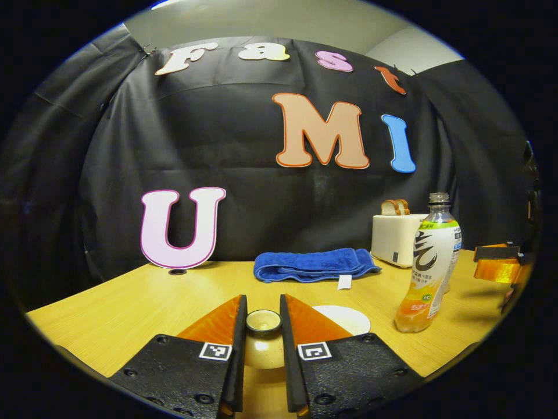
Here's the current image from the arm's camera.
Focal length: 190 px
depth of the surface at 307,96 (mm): 601
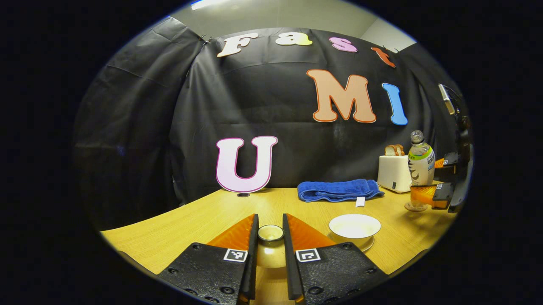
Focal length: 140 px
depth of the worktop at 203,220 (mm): 280
